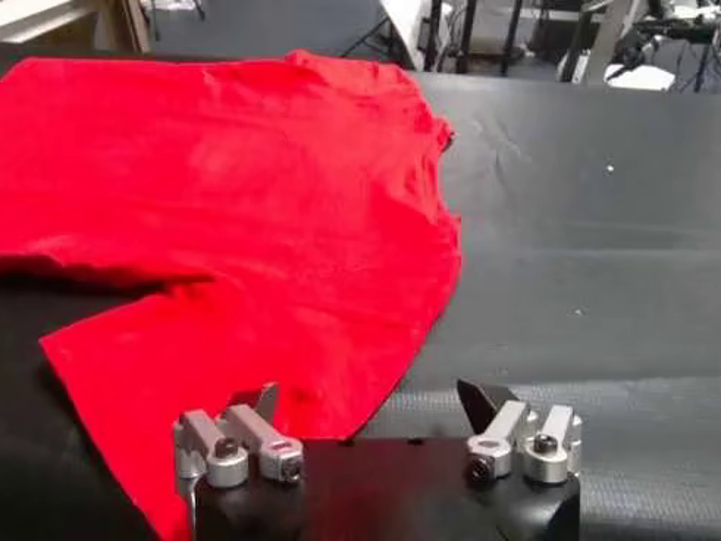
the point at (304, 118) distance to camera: 501 mm
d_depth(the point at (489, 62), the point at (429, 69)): 972 mm
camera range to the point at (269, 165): 427 mm
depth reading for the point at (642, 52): 1832 mm
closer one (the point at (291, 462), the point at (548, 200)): the point at (291, 462)
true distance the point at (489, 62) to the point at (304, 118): 3189 mm
